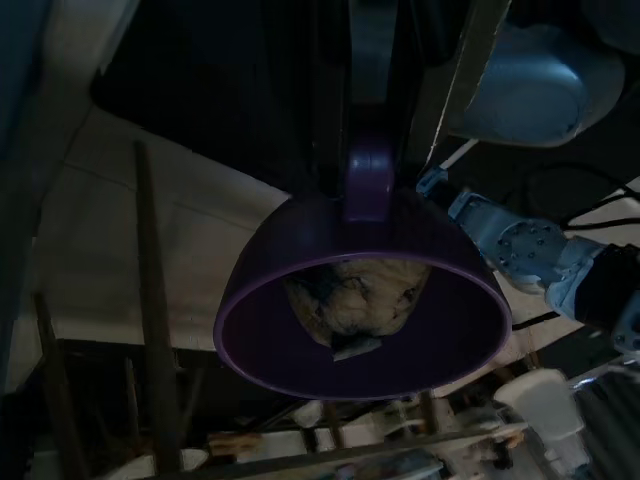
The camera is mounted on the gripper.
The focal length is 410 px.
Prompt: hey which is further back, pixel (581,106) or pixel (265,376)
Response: pixel (581,106)

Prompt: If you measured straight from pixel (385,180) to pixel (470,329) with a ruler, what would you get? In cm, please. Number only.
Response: 7.3

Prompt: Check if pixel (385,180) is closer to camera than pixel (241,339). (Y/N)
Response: Y

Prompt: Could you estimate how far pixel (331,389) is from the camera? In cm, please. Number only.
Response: 13.1

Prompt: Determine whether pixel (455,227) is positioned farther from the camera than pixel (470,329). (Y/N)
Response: N

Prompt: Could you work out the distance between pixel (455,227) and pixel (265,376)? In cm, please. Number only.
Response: 7.2

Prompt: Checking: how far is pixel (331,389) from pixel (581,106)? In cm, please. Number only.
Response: 25.8

